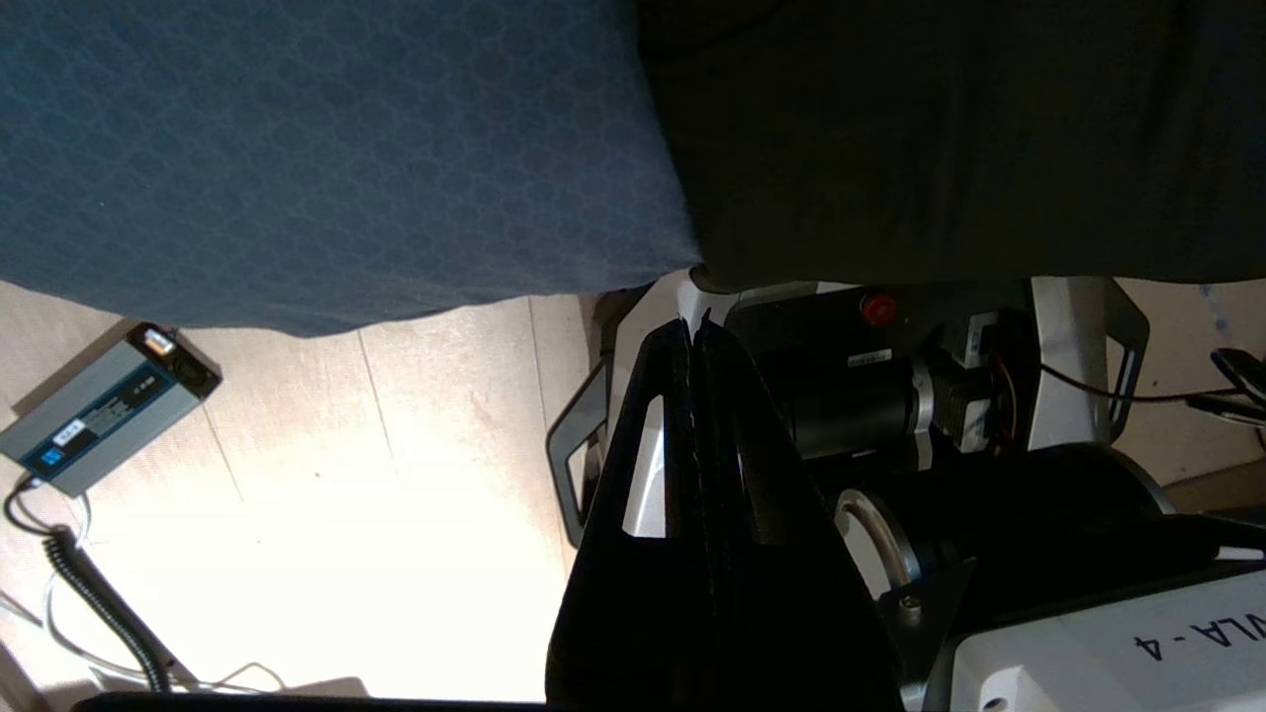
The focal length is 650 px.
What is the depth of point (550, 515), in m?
0.902
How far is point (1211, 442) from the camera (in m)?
1.091
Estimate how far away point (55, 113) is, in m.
0.129
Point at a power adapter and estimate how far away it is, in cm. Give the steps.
Location: (110, 410)
Opposite edges: (78, 369), (139, 450)
Size in pixels = √((139 - 78)² + (450 - 369)²) = 101 px
True size ≈ 10.9 cm
Depth = focal length × true size / size in pixels = 650 × 10.9 / 101 = 70.1 cm
